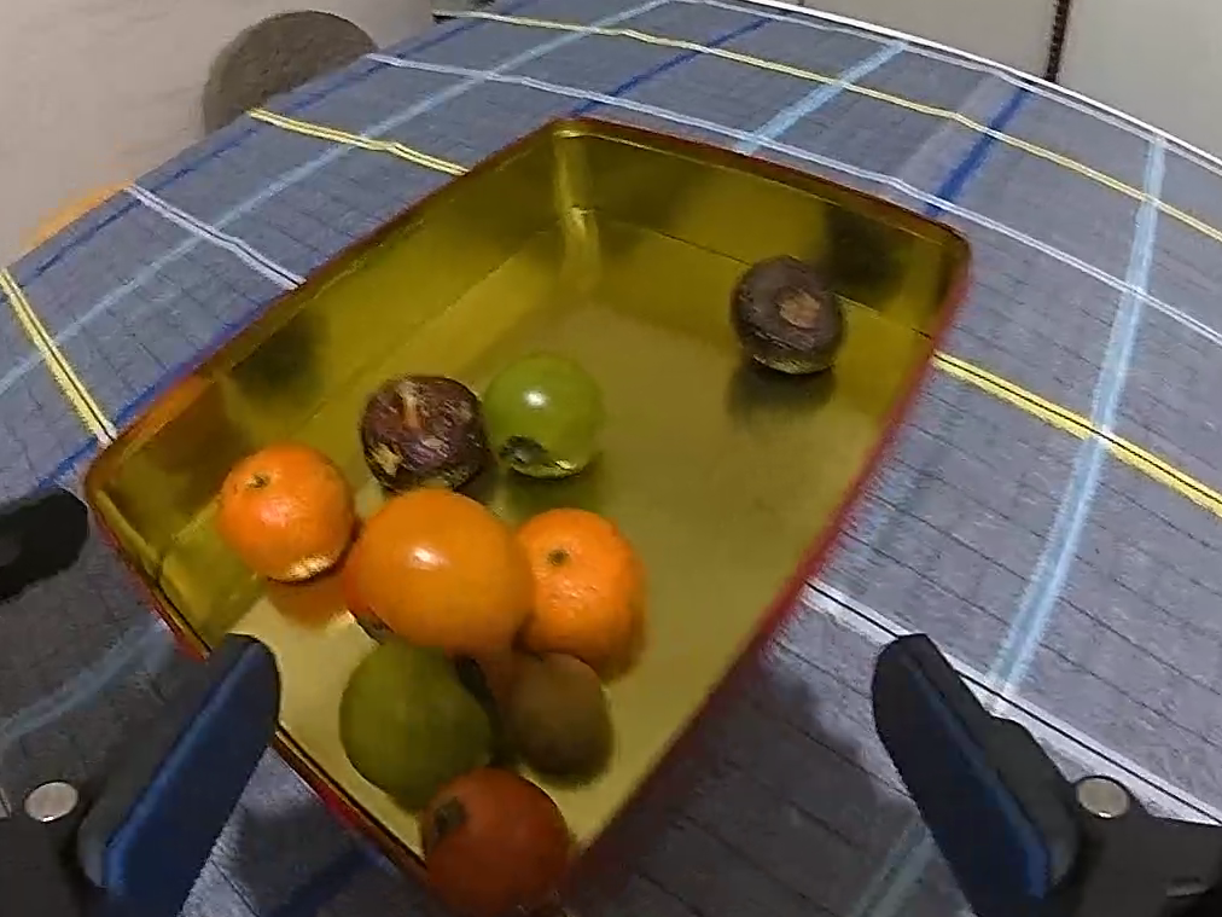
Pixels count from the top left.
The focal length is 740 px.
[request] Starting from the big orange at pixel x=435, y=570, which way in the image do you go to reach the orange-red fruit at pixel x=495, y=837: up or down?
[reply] Down.
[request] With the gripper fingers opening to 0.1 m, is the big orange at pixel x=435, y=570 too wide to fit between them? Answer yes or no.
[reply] No.
